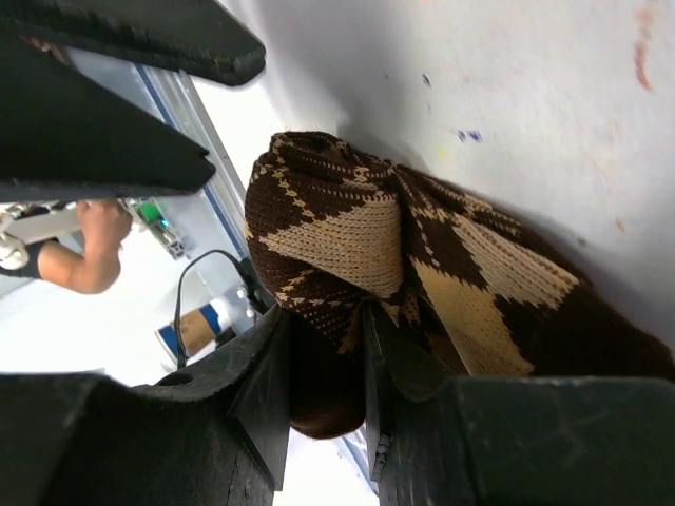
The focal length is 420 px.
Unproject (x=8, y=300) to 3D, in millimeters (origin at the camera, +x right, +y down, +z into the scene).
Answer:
(-1055, 156, 1282)

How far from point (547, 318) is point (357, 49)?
8.0cm

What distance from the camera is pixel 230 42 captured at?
0.257 feet

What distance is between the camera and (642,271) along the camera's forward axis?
78mm

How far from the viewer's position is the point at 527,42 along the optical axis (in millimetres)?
71

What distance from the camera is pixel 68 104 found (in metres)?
0.097

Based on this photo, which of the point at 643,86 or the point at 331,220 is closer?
the point at 643,86

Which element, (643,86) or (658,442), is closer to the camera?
(658,442)

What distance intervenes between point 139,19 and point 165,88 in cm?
22.1

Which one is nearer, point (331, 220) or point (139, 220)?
point (331, 220)

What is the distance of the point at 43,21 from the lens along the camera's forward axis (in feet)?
0.203

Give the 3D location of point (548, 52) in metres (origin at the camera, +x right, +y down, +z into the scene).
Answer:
(0.034, -0.034, 0.069)

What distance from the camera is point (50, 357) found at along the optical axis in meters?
1.165

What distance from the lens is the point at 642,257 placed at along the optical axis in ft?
0.250

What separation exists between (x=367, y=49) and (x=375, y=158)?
30mm

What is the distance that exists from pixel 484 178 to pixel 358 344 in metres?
0.060

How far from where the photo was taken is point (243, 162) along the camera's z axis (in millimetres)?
230

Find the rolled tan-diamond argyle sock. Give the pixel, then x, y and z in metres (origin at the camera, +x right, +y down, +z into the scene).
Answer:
(348, 227), at (0.001, -0.006, 0.110)
